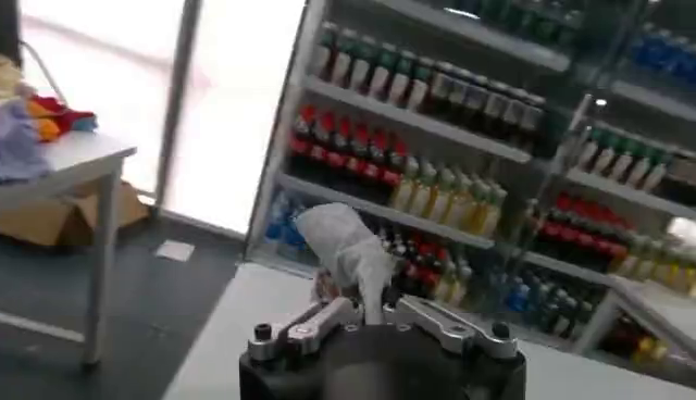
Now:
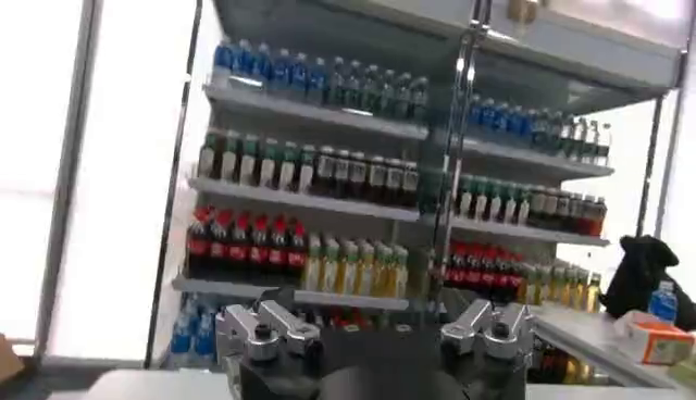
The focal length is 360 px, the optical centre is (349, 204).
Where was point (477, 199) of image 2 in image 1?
[603, 152]
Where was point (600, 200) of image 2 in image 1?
out of view
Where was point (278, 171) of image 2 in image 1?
[391, 82]
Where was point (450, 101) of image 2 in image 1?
[615, 31]
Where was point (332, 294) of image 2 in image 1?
[417, 217]
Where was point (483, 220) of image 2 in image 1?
[601, 176]
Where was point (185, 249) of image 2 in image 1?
[288, 144]
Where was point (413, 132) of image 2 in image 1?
[551, 60]
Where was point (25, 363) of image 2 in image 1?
[147, 211]
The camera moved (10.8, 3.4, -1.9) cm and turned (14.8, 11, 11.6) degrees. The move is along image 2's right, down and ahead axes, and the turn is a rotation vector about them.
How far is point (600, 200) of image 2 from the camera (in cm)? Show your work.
Same point in image 1: out of view, so can't triangulate
Depth ≈ 170.0 cm
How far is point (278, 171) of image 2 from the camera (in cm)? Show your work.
Same point in image 1: (391, 82)
Lens distortion: small
With the camera's turn undone = (391, 82) rotated by (-14.8, -11, -11.6) degrees = (306, 180)
Parallax in x = 306 − 278 = 28 px
Pixels from centre = 306 − 349 = -43 px
Depth = (focal length × move right − pixels from centre × move ahead) / parallax = (360 × 10.8 − (-43) × (-1.9)) / 28 = (3888 − 81.7) / 28 = 3806.3 / 28 = 135.9 cm
